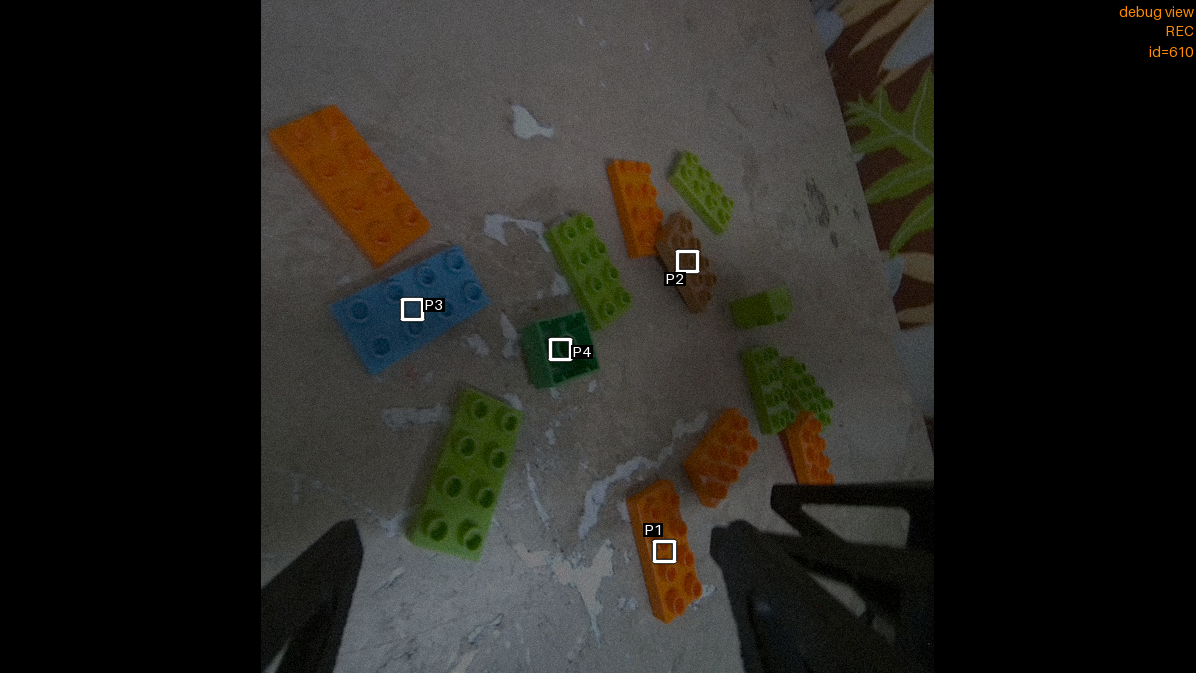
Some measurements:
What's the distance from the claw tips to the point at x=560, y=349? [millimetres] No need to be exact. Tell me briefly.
Estimated at 113 millimeters.
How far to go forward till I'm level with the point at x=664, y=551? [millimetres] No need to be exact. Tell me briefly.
Roughly 76 millimeters.
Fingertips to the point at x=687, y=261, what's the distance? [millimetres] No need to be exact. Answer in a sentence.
That's about 208 millimeters.
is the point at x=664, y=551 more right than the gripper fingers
yes
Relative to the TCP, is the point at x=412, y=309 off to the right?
no
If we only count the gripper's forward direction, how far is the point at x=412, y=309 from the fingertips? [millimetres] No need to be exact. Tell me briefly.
91 millimeters forward.
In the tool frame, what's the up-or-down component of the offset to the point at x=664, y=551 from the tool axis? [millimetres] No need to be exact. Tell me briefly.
113 millimeters down relative to the gripper axis.
